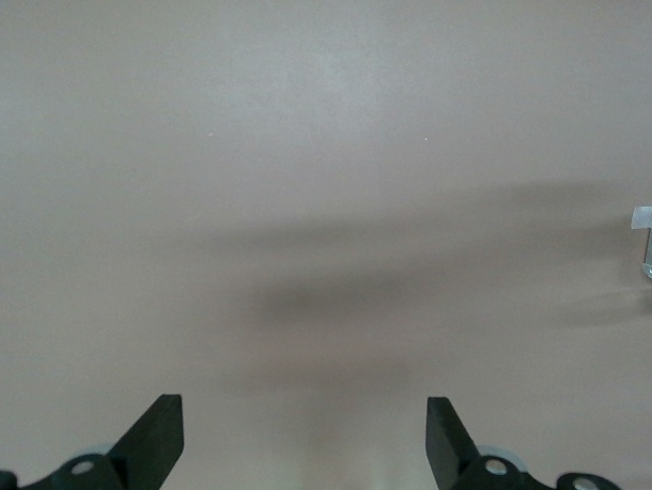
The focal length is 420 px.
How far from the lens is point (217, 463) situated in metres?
0.657

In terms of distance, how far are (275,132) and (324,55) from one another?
11.1 cm

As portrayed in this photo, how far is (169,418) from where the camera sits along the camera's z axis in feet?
0.476

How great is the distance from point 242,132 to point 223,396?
388 millimetres

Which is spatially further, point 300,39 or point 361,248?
point 361,248

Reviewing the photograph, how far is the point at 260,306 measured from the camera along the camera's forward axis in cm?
59.0

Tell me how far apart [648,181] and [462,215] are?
0.255m

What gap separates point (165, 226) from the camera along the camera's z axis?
56.1cm

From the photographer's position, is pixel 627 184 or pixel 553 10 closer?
pixel 553 10

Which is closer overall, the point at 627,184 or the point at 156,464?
the point at 156,464

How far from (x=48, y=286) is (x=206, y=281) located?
0.729ft

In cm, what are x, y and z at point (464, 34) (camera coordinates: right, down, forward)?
(17.0, -25.7, 50.4)

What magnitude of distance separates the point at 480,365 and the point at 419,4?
1.638ft

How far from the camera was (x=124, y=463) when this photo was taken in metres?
0.115

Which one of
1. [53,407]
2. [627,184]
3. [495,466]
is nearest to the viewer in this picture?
[495,466]

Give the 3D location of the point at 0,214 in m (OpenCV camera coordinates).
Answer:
(-0.435, -0.041, 0.556)

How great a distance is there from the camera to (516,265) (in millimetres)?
577

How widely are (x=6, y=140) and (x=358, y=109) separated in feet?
1.479

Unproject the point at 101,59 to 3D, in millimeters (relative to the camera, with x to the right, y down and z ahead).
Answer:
(-276, -227, 509)

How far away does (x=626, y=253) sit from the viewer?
574mm

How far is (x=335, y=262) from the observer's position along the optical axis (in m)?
0.575

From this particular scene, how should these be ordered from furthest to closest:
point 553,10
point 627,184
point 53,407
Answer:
point 53,407
point 627,184
point 553,10

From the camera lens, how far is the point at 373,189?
0.550 meters
